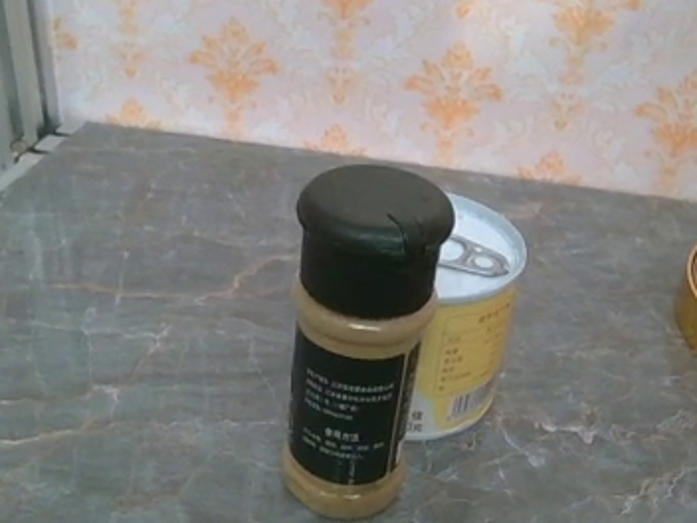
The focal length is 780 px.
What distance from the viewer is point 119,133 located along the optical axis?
0.489 meters

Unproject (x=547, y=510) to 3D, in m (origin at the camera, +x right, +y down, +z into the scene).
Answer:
(0.064, 0.081, 0.252)

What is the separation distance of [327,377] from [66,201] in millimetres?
250

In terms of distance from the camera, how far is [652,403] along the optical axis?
301 mm

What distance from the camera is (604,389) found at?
306mm

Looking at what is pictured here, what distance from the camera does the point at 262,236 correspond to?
390 mm

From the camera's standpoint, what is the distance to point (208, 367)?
0.301 metres

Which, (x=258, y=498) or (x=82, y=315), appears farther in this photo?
(x=82, y=315)

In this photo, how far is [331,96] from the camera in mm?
508

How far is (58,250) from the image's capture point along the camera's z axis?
366 mm

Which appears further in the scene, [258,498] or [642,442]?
[642,442]

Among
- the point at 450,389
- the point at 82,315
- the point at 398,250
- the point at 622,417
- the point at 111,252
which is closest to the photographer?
the point at 398,250

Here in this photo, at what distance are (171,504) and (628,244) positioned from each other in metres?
0.276

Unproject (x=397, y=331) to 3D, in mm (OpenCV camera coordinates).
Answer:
(13, 19, 206)

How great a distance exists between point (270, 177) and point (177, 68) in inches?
4.93

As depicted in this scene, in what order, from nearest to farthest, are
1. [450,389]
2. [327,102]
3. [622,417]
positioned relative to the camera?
[450,389] < [622,417] < [327,102]

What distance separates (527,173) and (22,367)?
339 mm

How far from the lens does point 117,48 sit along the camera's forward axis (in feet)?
1.694

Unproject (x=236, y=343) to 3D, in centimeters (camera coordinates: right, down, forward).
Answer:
(-4.5, 3.3, 31.4)

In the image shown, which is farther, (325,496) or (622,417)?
(622,417)

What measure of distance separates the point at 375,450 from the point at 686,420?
0.135 metres

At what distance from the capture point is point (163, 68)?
0.518 m

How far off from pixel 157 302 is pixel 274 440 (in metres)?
0.098
